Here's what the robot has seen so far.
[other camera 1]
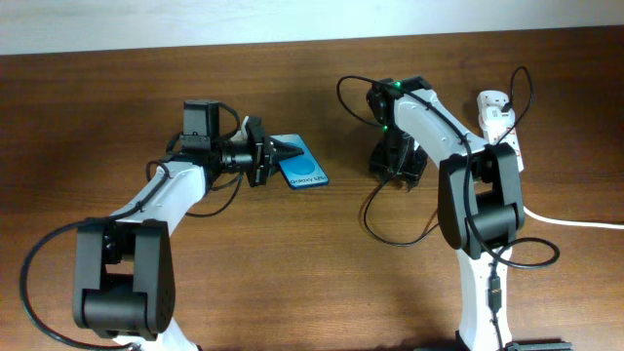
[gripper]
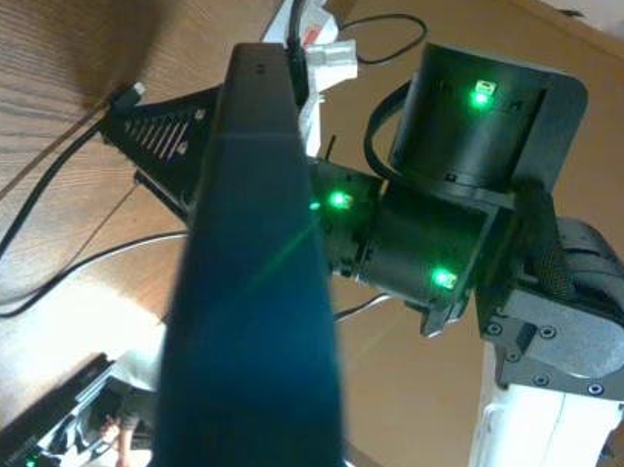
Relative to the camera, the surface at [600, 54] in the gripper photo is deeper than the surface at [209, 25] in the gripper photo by 488mm.
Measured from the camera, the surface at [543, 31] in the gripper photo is 843mm away.
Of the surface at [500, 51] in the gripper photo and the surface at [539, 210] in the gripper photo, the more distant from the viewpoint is the surface at [500, 51] in the gripper photo.
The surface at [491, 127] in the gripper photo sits 216mm from the camera.
